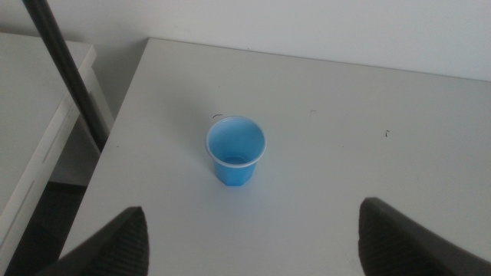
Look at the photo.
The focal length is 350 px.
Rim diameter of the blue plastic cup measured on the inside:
6.2 cm
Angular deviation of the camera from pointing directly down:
35 deg
